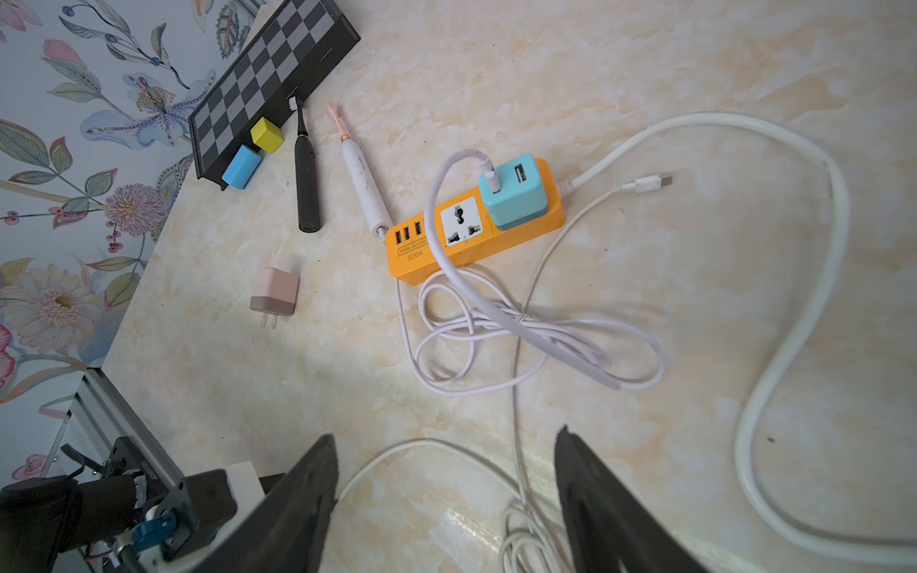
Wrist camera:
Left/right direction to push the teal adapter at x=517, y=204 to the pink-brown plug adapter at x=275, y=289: left.
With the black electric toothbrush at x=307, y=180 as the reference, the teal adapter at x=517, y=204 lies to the right in the picture.
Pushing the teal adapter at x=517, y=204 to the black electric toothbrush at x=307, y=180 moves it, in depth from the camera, farther
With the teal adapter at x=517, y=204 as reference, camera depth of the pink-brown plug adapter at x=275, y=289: farther.
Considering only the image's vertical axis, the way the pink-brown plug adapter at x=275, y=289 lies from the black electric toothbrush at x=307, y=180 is down.
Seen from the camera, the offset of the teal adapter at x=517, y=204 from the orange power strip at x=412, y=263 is 0.08 meters to the right, 0.04 meters up and 0.07 meters back.
